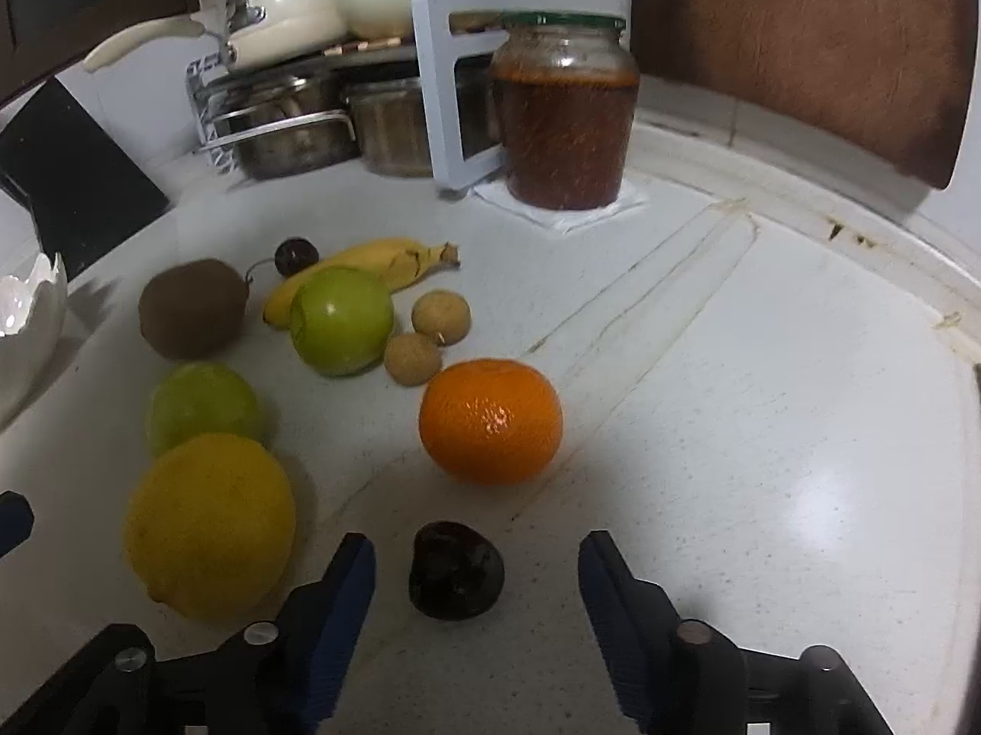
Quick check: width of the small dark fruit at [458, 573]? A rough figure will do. To grasp the small dark fruit at [458, 573], the gripper must open about 3 cm.
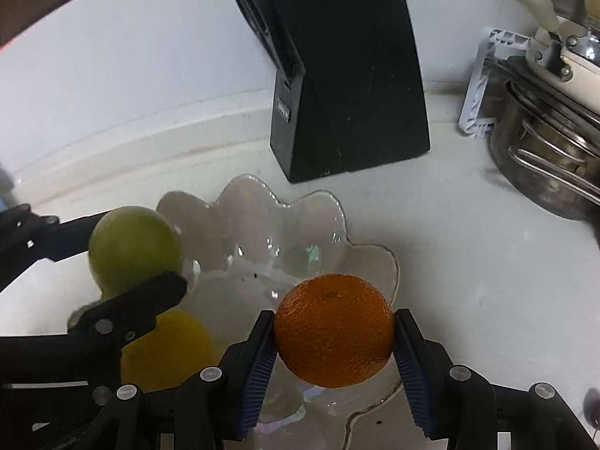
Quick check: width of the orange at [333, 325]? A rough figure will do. To grasp the orange at [333, 325], the gripper must open about 4 cm.
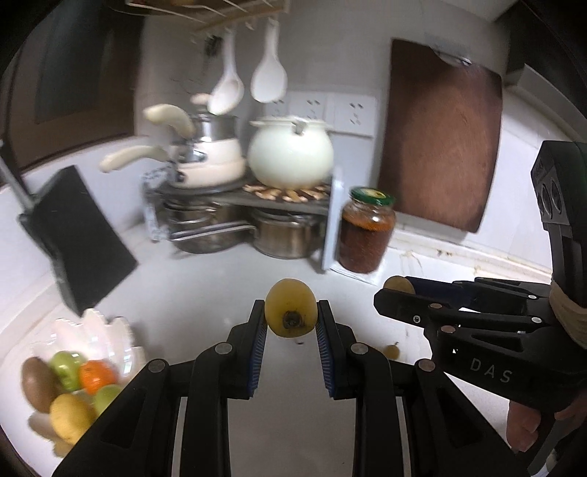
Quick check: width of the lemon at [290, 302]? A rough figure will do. To grasp the lemon at [290, 302], the gripper must open about 3 cm.
